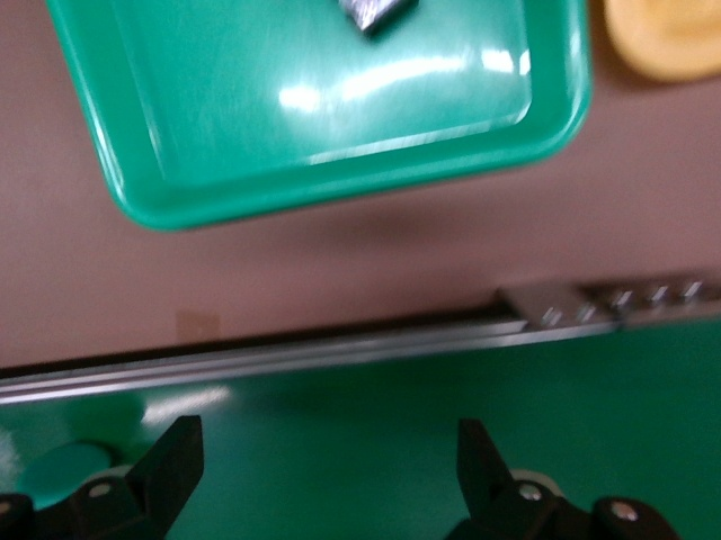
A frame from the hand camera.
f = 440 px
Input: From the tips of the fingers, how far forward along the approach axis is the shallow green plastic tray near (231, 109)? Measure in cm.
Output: Ignoring sideways offset, the shallow green plastic tray near (231, 109) is ahead of the fingertips along the gripper's pointing direction by 9.7 centimeters.
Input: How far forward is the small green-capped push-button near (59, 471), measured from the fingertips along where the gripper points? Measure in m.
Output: The forward offset of the small green-capped push-button near (59, 471) from the gripper's fingertips along the tool axis is 0.064 meters.
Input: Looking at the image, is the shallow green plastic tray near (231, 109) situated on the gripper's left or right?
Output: The side of the gripper that the shallow green plastic tray near (231, 109) is on is the left.
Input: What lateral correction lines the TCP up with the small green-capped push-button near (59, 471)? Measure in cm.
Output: Measured sideways from the fingers, the position of the small green-capped push-button near (59, 471) is 15.2 centimeters to the left.
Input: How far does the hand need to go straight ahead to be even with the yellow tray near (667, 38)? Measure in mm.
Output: The remaining forward travel before the fingers are even with the yellow tray near (667, 38) is 47 millimeters.
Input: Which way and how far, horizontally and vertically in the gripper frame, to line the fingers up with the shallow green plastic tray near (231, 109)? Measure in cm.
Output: The alignment correction needed for the shallow green plastic tray near (231, 109) in gripper coordinates is 6.2 centimeters to the left and 14.1 centimeters up.
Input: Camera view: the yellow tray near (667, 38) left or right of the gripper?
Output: For alignment with the yellow tray near (667, 38), the direction of travel is right.
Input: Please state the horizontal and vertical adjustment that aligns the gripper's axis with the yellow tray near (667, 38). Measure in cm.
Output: Aligning the claw with the yellow tray near (667, 38) in the gripper's own frame takes 14.7 centimeters to the right and 16.0 centimeters up.
